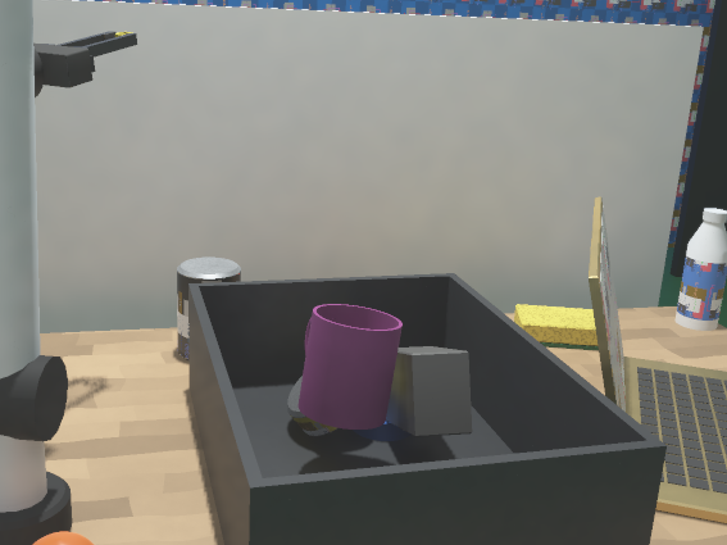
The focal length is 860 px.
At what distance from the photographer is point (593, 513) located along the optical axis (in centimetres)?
62.6

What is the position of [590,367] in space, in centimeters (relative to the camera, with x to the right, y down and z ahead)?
(27.5, 11.5, 105.7)

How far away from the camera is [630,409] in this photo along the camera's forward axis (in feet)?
3.035

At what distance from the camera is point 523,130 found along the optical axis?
1236 millimetres

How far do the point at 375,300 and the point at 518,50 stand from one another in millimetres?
459

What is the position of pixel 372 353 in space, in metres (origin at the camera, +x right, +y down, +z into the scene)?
(0.007, 0.067, 0.723)

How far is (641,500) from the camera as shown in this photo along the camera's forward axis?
24.99 inches

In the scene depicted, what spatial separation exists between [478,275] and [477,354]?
390 millimetres

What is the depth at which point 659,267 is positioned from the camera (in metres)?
1.368

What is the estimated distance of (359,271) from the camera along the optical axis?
123.8 cm

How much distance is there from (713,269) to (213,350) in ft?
2.435

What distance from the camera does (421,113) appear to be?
1.189 m

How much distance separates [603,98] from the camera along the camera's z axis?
1253mm

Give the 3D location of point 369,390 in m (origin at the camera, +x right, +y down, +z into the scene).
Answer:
(0.005, 0.100, 0.731)

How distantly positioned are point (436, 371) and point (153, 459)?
0.276 m

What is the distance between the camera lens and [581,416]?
0.717 metres
